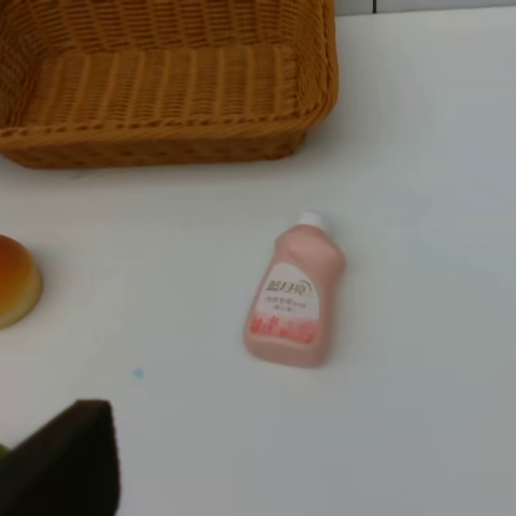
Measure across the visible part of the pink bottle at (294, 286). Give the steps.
Actual size ≈ 4.8 cm
Edges: (263, 280), (334, 294)
Size in the image = sqrt((334 - 263)^2 + (294 - 280)^2) = 72 px
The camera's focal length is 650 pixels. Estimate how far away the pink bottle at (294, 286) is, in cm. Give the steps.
Depth = focal length * actual size / size in the image = 650 * 4.8 / 72 = 43.3 cm
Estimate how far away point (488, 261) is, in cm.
45.5
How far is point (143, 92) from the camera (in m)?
0.570
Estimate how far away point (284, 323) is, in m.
0.396
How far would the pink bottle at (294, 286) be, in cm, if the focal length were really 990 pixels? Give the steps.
Depth = focal length * actual size / size in the image = 990 * 4.8 / 72 = 66.0 cm
